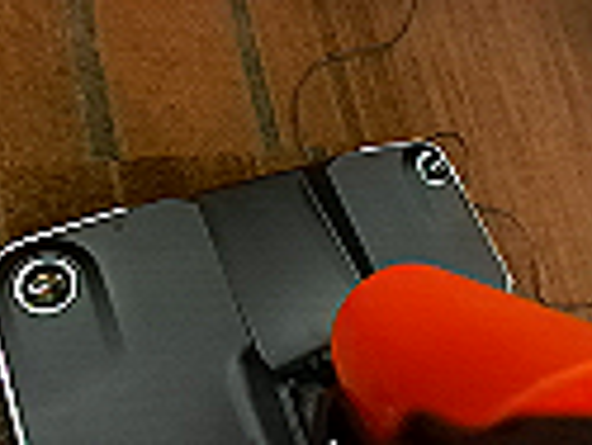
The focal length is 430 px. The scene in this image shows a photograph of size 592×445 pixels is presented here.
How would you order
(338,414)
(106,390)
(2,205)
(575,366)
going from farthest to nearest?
1. (2,205)
2. (106,390)
3. (338,414)
4. (575,366)

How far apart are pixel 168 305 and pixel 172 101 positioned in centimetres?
47.8

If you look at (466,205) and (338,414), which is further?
(466,205)

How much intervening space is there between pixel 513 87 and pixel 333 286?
3.696 feet

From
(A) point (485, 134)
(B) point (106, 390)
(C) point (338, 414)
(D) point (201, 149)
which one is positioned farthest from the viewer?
(A) point (485, 134)

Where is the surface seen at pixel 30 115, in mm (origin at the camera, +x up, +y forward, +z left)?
(174, 685, 434)

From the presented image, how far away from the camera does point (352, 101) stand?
1.030 metres

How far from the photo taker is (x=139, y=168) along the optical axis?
2.464 ft

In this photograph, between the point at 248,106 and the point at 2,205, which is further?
the point at 248,106

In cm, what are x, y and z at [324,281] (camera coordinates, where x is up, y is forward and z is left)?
(-7.8, 57.1, -3.7)

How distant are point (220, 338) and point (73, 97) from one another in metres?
0.518

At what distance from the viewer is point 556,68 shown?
4.962 feet

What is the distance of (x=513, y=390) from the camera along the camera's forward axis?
90 mm

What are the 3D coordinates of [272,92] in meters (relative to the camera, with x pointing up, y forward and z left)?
(0.281, 0.926, 0.052)

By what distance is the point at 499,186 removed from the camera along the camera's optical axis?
47.87 inches

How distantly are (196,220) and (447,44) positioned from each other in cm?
106.2

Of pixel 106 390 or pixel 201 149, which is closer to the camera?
pixel 106 390

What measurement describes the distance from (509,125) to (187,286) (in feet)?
3.853

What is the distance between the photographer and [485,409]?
9.0cm

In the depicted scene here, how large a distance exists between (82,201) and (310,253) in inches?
15.57

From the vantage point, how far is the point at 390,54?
3.721 feet

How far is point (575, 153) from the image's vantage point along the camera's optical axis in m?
1.438

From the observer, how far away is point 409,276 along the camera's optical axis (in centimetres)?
16.2
